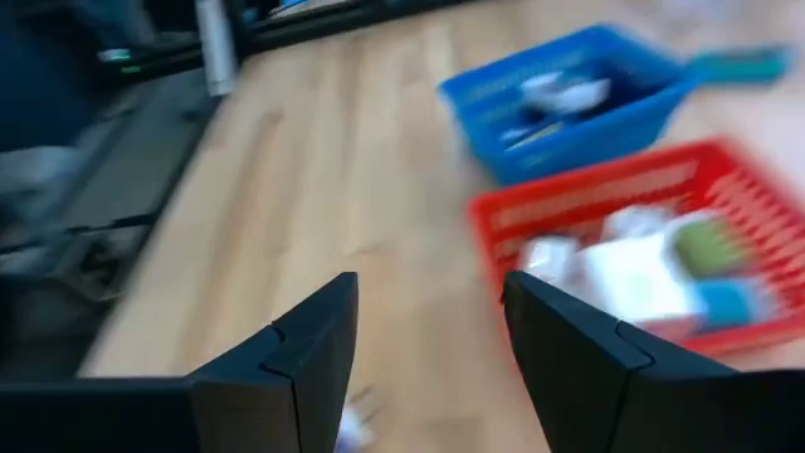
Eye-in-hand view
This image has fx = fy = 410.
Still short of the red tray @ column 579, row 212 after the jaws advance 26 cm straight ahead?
no
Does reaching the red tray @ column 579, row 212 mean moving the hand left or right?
right
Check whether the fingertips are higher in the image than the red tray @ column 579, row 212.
no
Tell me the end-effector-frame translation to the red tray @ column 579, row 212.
9.7 cm to the right, 2.3 cm down, 14.0 cm forward
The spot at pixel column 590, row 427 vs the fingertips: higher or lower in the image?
lower
